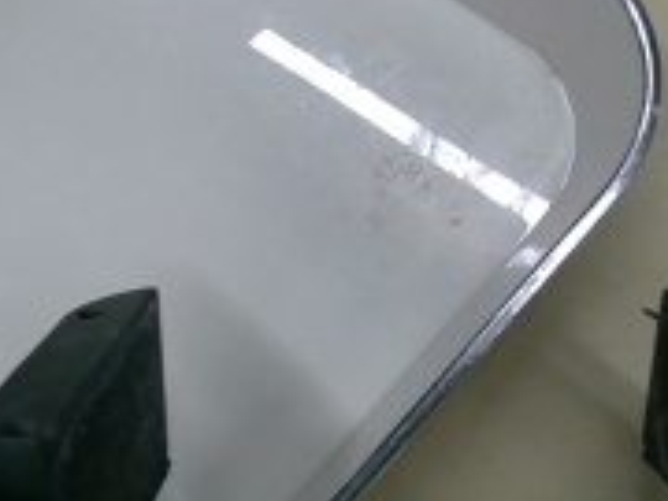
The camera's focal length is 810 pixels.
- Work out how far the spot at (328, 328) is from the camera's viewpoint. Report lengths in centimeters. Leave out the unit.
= 11.9
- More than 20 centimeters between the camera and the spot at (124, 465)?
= No
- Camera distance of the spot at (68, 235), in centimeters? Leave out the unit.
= 13.1
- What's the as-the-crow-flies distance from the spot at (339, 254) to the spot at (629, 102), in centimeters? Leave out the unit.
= 5.1
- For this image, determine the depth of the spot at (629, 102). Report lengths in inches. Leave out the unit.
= 5.0
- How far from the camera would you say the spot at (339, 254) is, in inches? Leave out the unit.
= 4.9
